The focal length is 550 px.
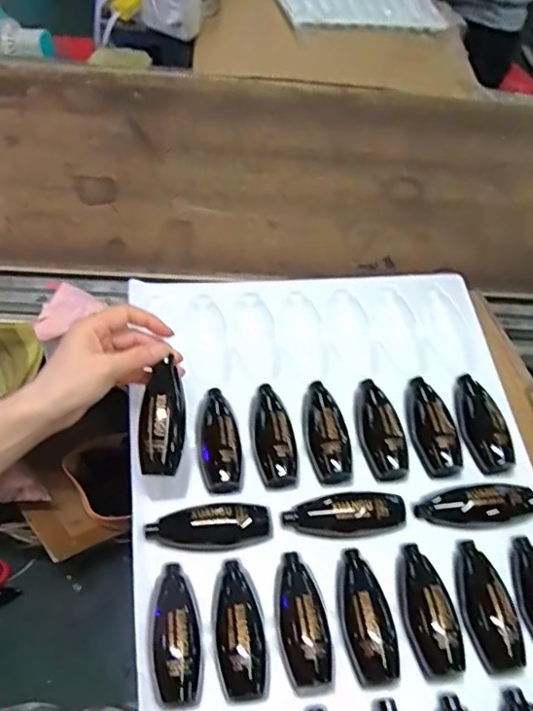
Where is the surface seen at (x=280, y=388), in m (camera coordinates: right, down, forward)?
(0.012, 0.036, 0.552)

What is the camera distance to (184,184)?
32.61 inches

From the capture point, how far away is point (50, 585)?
1.178 metres

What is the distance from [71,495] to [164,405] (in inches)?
32.24

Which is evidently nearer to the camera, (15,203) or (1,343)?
(1,343)

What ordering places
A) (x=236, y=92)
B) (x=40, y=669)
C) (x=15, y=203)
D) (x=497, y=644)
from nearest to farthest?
1. (x=497, y=644)
2. (x=15, y=203)
3. (x=236, y=92)
4. (x=40, y=669)

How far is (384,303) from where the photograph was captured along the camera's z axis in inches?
24.58

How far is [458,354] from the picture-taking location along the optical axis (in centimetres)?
58.9

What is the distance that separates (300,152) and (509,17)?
839 millimetres

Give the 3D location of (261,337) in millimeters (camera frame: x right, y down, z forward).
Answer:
(-8, -14, 585)

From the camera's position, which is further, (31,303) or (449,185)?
(449,185)

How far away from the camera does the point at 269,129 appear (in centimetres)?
93.1

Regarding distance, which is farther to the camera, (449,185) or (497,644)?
(449,185)

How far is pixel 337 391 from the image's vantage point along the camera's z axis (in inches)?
21.69

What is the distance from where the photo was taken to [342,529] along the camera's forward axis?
1.509 feet

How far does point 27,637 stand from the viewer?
44.03 inches

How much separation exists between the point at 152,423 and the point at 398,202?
581 millimetres

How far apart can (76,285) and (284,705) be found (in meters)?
0.517

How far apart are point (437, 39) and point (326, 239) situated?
0.565m

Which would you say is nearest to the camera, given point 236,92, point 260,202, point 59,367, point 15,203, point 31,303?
point 59,367

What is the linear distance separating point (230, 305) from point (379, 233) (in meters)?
0.305

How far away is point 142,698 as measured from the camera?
0.358 metres

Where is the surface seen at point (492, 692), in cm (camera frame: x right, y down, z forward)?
(17.2, 25.7, 39.5)
